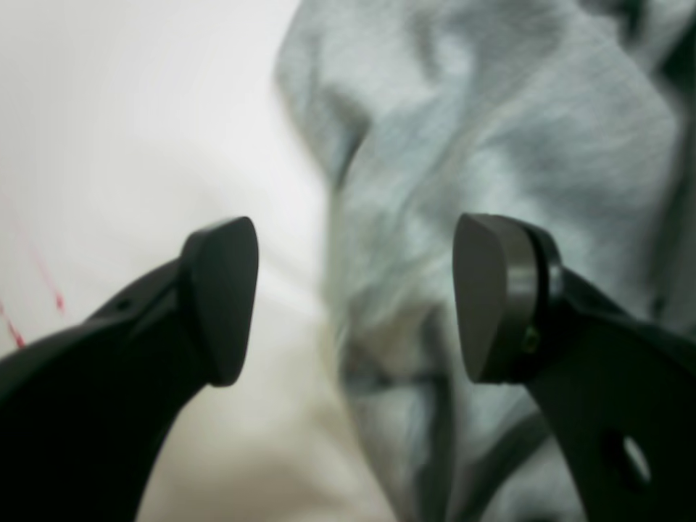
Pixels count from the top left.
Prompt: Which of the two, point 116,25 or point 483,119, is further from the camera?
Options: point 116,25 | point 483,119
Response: point 116,25

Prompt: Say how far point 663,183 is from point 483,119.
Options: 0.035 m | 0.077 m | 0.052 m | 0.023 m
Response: 0.077 m

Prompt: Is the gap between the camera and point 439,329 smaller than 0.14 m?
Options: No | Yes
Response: No

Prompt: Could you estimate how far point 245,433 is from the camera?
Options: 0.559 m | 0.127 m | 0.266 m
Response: 0.266 m

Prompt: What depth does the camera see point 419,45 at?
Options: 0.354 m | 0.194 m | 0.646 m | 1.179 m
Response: 0.194 m

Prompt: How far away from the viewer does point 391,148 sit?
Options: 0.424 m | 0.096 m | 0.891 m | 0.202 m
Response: 0.202 m

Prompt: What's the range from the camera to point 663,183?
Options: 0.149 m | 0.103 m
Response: 0.149 m

